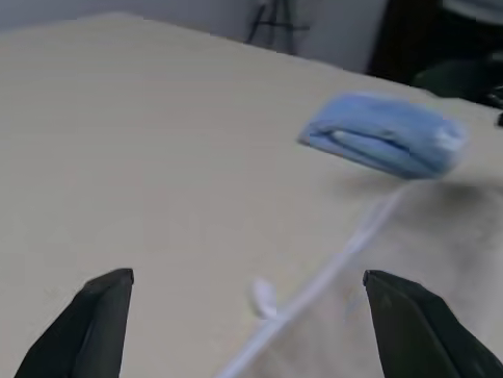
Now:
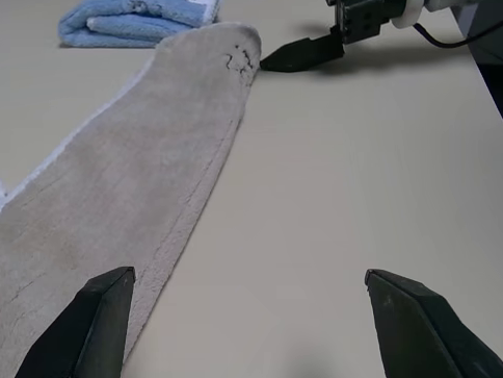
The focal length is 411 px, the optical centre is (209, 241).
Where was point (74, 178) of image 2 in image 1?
[341, 317]
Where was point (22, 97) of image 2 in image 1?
[276, 196]
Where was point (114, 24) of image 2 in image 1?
[359, 142]
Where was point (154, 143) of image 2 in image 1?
hidden
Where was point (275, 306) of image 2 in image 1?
out of view
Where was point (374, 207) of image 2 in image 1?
out of view
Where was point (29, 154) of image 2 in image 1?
[288, 266]
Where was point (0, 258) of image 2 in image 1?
out of view
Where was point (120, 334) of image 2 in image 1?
on the gripper
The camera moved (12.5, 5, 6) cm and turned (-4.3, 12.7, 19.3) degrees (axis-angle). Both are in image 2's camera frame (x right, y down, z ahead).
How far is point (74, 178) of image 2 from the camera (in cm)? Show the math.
Same point in image 1: (341, 317)
Lens distortion: small
With the camera's turn undone = (341, 317) rotated by (4.3, -12.7, -19.3) degrees = (258, 253)
Shift in x = 258 - 74 = 184 px
Pixels from centre = 258 - 209 = 49 px
Depth = (focal length × move right - pixels from centre × move ahead) / shift = (411 × 12.5 - 49 × 6) / 184 = (5137.5 - 294) / 184 = 4843.5 / 184 = 26.3 cm
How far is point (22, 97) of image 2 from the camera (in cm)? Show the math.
Same point in image 1: (276, 196)
Lens distortion: small
With the camera's turn undone = (276, 196) rotated by (4.3, -12.7, -19.3) degrees = (162, 161)
Shift in x = 162 - 22 = 140 px
Pixels from centre = 162 - 209 = -47 px
Depth = (focal length × move right - pixels from centre × move ahead) / shift = (411 × 12.5 - (-47) × 6) / 140 = (5137.5 - (-282)) / 140 = 5419.5 / 140 = 38.7 cm
